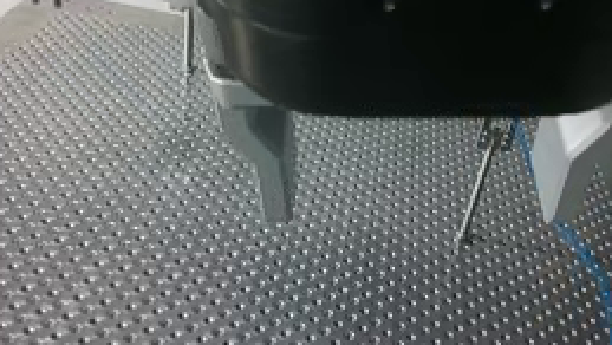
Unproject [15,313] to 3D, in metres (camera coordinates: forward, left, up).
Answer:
(0.550, 0.213, -0.104)

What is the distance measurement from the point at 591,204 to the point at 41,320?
0.564m

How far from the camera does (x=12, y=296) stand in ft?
1.848

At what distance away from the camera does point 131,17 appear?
102.0 cm

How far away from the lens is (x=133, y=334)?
54.5 cm

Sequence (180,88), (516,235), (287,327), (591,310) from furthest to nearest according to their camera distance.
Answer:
(180,88) > (516,235) > (591,310) > (287,327)

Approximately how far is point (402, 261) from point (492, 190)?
6.98 inches

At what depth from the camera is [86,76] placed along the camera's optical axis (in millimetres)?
865

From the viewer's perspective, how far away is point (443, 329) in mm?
586

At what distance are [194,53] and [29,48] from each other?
0.642 feet

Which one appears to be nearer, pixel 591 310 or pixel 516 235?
pixel 591 310

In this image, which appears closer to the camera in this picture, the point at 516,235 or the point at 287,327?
the point at 287,327

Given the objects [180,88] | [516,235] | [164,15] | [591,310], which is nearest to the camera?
[591,310]

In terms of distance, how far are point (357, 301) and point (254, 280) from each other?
0.294 ft

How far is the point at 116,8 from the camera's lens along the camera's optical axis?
3.411 ft

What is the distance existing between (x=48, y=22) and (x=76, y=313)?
0.537m

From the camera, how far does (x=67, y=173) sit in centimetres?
70.0

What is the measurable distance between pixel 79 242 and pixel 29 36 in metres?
0.413

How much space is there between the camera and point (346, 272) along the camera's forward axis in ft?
2.066

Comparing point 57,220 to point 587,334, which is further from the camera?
point 57,220

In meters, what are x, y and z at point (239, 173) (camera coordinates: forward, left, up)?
(0.737, 0.067, -0.001)

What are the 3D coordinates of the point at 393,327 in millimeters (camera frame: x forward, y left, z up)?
(583, -72, -127)

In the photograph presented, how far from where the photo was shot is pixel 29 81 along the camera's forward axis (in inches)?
32.94
